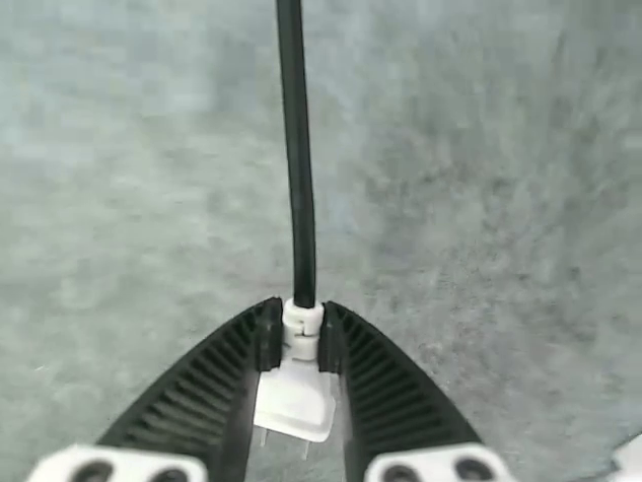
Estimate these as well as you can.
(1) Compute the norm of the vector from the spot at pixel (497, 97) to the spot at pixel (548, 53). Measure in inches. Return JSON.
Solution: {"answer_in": 0.8}
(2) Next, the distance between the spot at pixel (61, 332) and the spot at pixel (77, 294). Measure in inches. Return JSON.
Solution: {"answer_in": 0.8}
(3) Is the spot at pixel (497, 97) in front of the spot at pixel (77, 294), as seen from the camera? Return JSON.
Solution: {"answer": true}
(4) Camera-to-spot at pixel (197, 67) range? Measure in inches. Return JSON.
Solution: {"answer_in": 5.8}
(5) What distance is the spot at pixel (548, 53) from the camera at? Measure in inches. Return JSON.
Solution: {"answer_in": 5.6}
